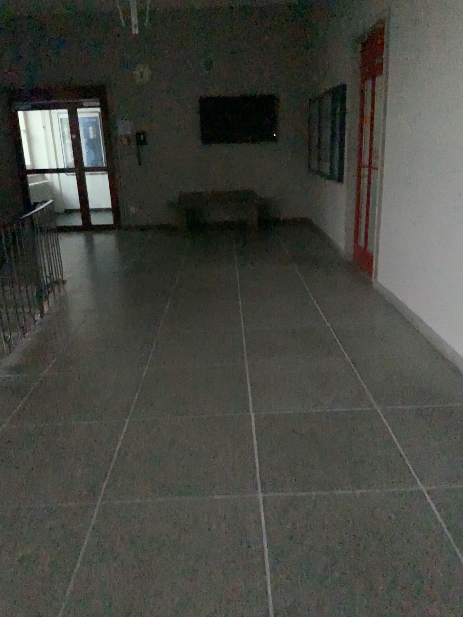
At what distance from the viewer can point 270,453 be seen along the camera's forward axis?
2475 mm

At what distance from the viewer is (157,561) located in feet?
6.11

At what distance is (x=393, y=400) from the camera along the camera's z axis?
2898 millimetres

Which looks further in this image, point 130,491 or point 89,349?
point 89,349

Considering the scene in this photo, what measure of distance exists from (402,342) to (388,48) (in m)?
2.64

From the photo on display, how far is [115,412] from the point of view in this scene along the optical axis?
291cm

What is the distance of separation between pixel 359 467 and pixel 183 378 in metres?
1.33

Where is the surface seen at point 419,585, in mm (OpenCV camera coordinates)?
(631, 948, 1716)

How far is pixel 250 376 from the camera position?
328 centimetres

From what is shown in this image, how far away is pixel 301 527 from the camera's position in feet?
6.54

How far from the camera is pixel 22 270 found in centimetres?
416

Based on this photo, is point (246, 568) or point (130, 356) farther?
point (130, 356)

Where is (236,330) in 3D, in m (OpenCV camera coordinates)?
(0.05, 0.22, 4.05)

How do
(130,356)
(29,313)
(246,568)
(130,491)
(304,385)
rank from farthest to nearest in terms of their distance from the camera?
(29,313) → (130,356) → (304,385) → (130,491) → (246,568)

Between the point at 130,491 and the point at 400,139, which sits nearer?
the point at 130,491

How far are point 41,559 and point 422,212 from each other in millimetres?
3275

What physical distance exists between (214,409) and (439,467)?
119 cm

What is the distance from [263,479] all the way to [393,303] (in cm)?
262

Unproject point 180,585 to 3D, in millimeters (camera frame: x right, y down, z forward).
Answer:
(-170, 971, 1757)

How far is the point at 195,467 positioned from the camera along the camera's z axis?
2391 millimetres

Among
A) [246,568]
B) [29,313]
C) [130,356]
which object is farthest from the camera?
[29,313]

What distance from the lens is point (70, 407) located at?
3.00 m

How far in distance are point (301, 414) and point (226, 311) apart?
1.83 m
